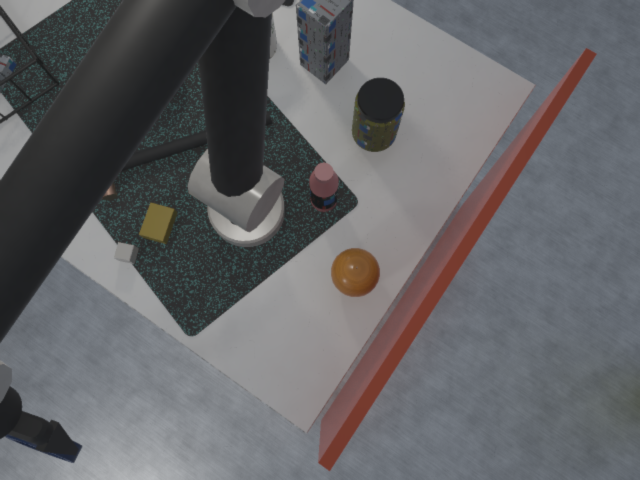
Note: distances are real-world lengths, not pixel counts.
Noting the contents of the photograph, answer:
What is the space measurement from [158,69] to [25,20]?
845 millimetres

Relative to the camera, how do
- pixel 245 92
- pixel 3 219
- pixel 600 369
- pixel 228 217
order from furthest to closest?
pixel 600 369 → pixel 228 217 → pixel 245 92 → pixel 3 219

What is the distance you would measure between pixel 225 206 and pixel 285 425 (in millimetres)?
994

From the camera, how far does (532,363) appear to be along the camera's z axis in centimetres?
172.2

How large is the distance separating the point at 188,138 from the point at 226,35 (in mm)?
514

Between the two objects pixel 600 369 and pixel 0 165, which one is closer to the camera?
pixel 0 165

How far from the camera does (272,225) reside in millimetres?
1014

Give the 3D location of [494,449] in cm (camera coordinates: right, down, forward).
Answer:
(49.6, 59.5, 166.7)

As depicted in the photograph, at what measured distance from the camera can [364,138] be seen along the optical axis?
3.389 feet

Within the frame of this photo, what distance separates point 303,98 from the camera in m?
1.11

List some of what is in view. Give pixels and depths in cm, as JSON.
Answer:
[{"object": "block", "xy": [126, 253], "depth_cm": 101.0}]

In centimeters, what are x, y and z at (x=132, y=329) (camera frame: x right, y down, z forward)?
(-56.0, 26.7, 175.3)

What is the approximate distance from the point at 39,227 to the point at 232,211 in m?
0.39

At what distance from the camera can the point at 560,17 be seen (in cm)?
198.8

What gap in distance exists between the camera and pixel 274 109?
1102 mm

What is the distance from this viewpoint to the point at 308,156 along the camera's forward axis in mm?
1080

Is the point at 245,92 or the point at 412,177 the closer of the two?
the point at 245,92

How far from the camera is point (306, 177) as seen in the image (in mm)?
1071
